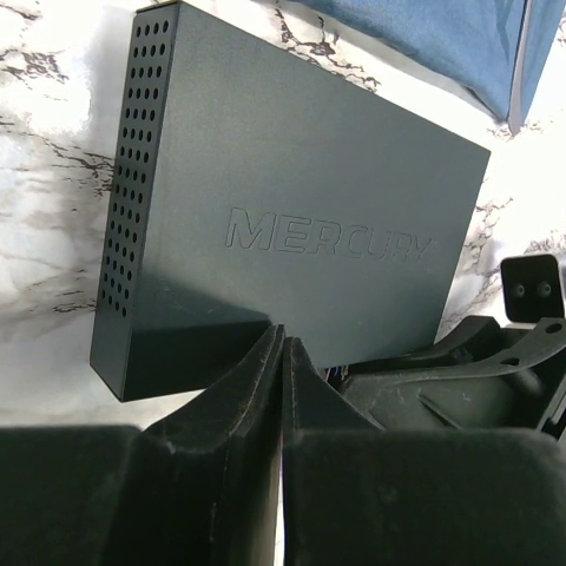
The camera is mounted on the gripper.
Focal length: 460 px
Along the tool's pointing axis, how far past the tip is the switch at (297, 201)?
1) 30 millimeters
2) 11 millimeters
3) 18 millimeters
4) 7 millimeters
1
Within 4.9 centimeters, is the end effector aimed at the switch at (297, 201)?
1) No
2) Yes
2
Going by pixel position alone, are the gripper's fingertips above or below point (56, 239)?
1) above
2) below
2
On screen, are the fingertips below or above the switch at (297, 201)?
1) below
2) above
1
